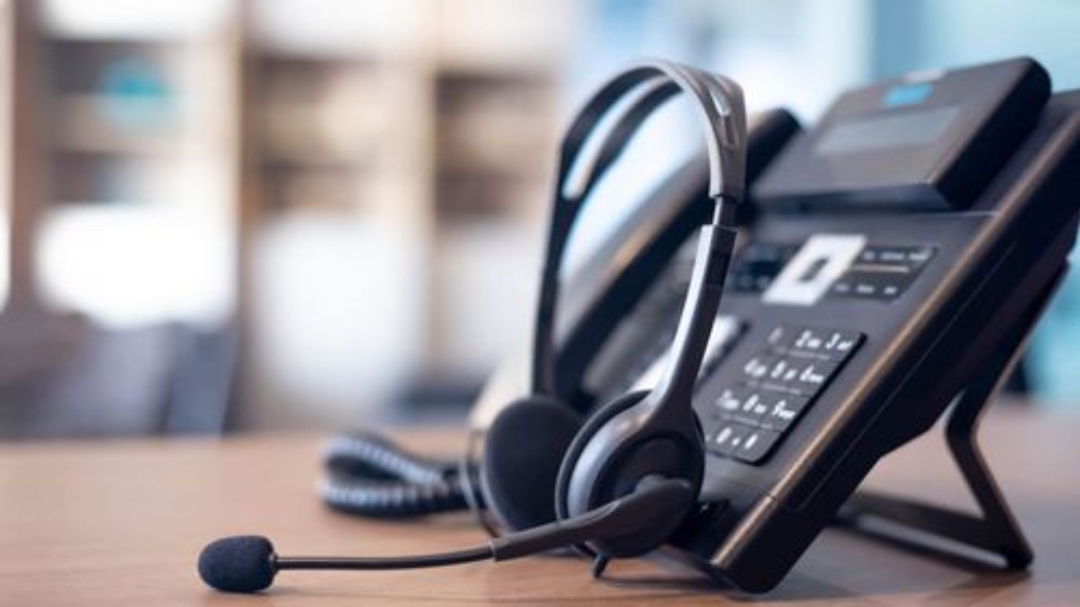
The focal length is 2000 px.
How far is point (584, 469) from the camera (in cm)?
68.5
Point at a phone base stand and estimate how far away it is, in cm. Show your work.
Position in the image: (968, 461)
Opposite edges: (936, 536), (1063, 271)
Apparent span = sqrt((1063 - 936)**2 + (536 - 271)**2) = 294 px
Real span ~ 11.3 cm
Distance from the camera = focal length * real span / apparent span = 2000 * 11.3 / 294 = 76.9 cm
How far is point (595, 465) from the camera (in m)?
0.68
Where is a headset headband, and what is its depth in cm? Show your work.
Position in the image: (616, 139)
Opposite edges: (530, 385), (703, 74)
Apparent span = sqrt((703 - 530)**2 + (385 - 74)**2) = 356 px
Real span ~ 13.7 cm
Distance from the camera = focal length * real span / apparent span = 2000 * 13.7 / 356 = 77.0 cm
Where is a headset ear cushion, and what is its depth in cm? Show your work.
Position in the image: (584, 441)
Opposite edges: (556, 515), (631, 392)
Apparent span = sqrt((631 - 556)**2 + (515 - 392)**2) = 144 px
Real span ~ 5.0 cm
Distance from the camera = focal length * real span / apparent span = 2000 * 5.0 / 144 = 69.4 cm
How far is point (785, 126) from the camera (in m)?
0.91
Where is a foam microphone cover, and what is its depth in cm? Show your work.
Position in the image: (238, 564)
Opposite edges: (199, 567), (271, 562)
Apparent span = sqrt((271 - 199)**2 + (567 - 562)**2) = 72 px
Real span ~ 2.5 cm
Distance from the camera = focal length * real span / apparent span = 2000 * 2.5 / 72 = 69.4 cm
